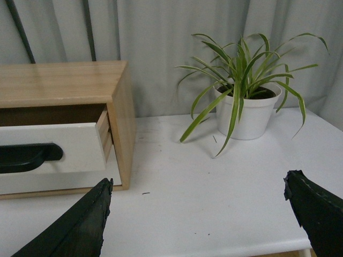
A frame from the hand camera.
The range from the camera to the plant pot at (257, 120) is 57.6 centimeters.
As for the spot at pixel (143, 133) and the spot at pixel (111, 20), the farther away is the spot at pixel (143, 133).
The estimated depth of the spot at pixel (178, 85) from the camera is 69.3 centimeters.
